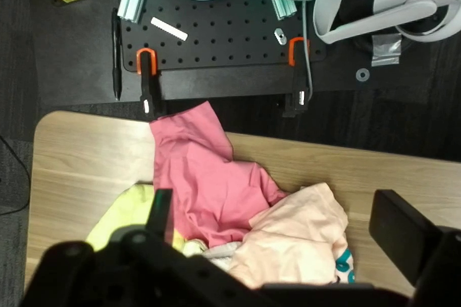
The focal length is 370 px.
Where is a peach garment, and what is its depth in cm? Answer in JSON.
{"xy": [293, 248], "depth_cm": 55.4}
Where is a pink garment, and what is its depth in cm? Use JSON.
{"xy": [225, 190], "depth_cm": 60.8}
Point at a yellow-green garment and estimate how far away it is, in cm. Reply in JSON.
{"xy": [129, 210], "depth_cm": 63.4}
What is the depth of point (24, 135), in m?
1.432
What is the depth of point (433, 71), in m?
1.243
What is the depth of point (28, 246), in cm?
67.7
